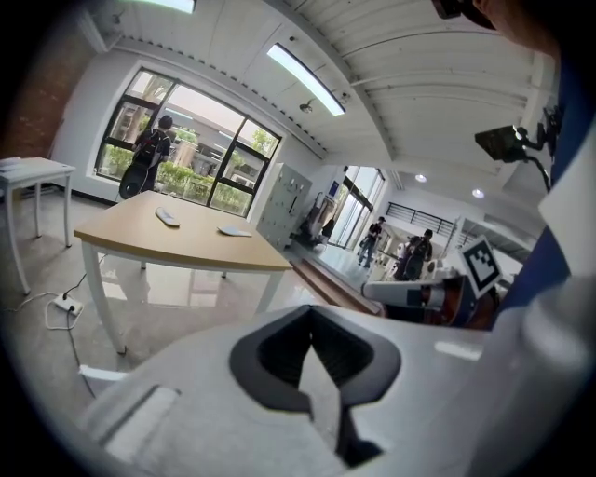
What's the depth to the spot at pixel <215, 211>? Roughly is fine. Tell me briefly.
The spot at pixel <215, 211> sits about 1.2 m away.
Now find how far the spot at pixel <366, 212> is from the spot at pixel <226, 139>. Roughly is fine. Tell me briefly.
They're about 5.8 m apart.
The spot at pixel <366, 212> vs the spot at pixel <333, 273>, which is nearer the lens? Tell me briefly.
Looks like the spot at pixel <333, 273>.
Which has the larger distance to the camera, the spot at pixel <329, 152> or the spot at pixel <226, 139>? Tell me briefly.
I think the spot at pixel <329, 152>.
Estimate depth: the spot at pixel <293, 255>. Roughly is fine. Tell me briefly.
It's about 3.2 m away.
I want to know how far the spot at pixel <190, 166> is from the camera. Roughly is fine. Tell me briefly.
I'd estimate 2.1 m.
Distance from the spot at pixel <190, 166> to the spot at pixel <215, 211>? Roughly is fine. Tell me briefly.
Roughly 2.0 m.
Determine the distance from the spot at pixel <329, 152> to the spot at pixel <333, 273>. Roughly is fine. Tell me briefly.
The distance is about 3.1 m.
